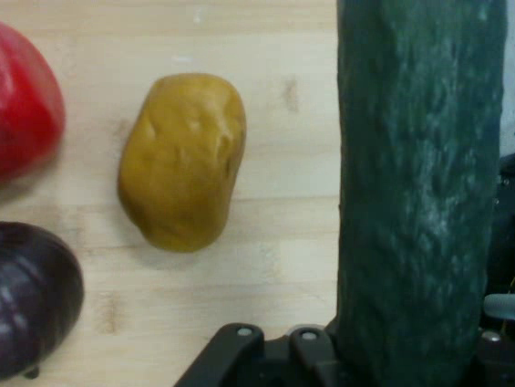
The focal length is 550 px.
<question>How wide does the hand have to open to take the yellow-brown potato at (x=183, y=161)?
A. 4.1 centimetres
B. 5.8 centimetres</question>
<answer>B</answer>
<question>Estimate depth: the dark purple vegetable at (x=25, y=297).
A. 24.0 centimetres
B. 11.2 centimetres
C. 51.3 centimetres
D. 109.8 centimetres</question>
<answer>A</answer>
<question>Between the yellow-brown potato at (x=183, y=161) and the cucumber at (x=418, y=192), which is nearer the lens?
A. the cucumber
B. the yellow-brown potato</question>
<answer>A</answer>
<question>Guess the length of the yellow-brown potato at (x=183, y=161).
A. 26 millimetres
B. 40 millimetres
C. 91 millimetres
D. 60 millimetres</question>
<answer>C</answer>
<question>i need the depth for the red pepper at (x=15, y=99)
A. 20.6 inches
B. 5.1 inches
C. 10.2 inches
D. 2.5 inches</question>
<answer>C</answer>
